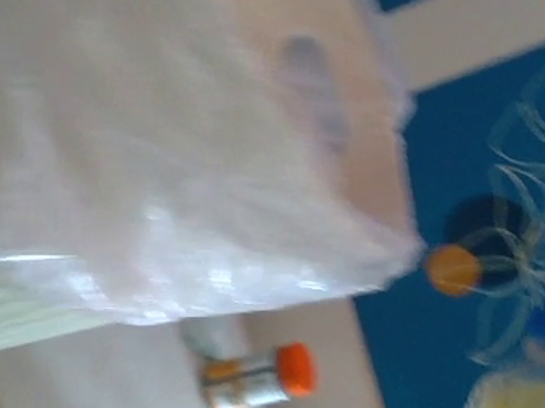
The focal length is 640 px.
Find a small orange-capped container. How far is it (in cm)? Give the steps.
Pixel: (256, 379)
Edges: (204, 390), (314, 367)
Apparent size = √((314 - 204)² + (390 - 367)²) = 112 px
Real size ≈ 11.6 cm
Distance from the camera = focal length × real size / apparent size = 640 × 11.6 / 112 = 66.3 cm
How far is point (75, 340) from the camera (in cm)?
50.9
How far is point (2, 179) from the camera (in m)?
0.160
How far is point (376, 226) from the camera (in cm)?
20.6
